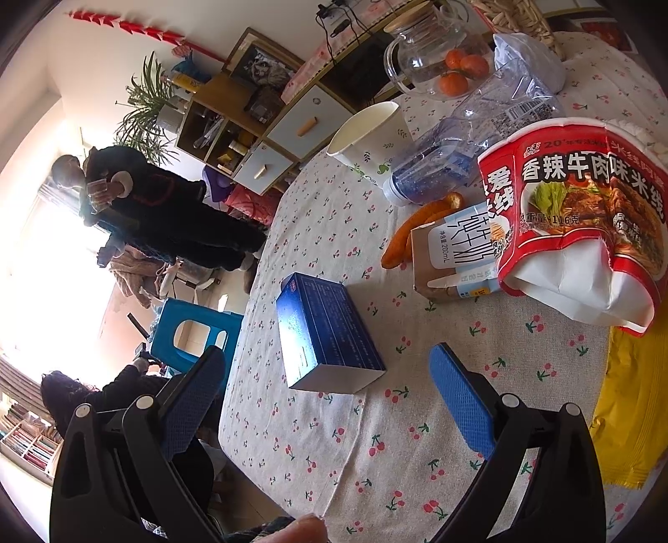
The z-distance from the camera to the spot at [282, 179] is 132.1 cm.
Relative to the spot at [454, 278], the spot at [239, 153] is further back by 104.1 cm.
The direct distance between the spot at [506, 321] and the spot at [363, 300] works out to 13.2 cm.
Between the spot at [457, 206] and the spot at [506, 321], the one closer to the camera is the spot at [506, 321].
